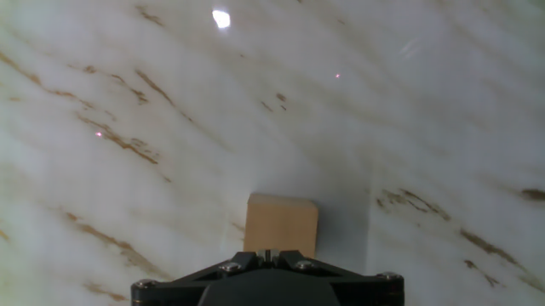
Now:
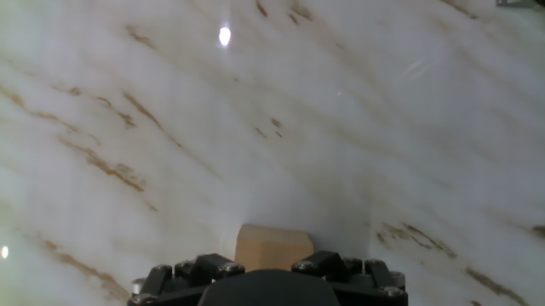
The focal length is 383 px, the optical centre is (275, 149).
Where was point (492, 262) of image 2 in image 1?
[484, 223]
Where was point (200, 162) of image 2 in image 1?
[210, 136]
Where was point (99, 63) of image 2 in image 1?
[111, 42]
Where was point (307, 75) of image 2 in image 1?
[310, 51]
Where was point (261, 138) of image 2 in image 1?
[267, 112]
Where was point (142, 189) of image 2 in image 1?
[156, 162]
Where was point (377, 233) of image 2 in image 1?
[377, 199]
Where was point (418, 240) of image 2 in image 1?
[415, 205]
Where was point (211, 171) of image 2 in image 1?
[221, 143]
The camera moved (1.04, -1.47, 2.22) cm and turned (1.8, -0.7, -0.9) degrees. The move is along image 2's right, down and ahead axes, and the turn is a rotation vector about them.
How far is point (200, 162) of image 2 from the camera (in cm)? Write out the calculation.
Same point in image 1: (210, 136)
Lens distortion: small
With the camera's turn undone = (210, 136) rotated by (-1.8, 0.7, 0.9) degrees = (215, 147)
Shift in x = 215 - 200 = 15 px
Pixels from centre = 215 - 275 = -60 px
Depth = (focal length × move right - pixels from centre × move ahead) / shift = (383 × 1.04 - (-60) × 2.22) / 15 = (398.32 - (-133.2)) / 15 = 531.52 / 15 = 35.4 cm
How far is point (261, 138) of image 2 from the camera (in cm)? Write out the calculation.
Same point in image 1: (267, 112)
Lens distortion: small
With the camera's turn undone = (267, 112) rotated by (-1.8, 0.7, 0.9) degrees = (272, 124)
Shift in y = 124 - 138 = -14 px
Pixels from centre = 124 - 149 = -25 px
Depth = (focal length × move down - pixels from centre × move ahead) / shift = (383 × (-1.47) - (-25) × 2.22) / (-14) = (-563.01 - (-55.5)) / (-14) = -507.51 / (-14) = 36.3 cm
